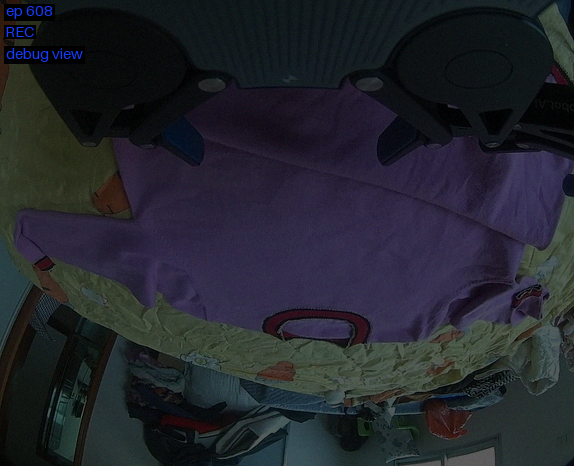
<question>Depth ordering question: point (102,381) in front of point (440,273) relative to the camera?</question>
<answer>no</answer>
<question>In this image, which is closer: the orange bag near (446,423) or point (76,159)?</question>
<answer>point (76,159)</answer>
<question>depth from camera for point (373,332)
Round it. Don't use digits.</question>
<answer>forty centimetres</answer>
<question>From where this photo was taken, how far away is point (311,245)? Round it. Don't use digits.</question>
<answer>twenty-eight centimetres</answer>
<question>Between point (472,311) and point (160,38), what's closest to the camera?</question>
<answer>point (160,38)</answer>
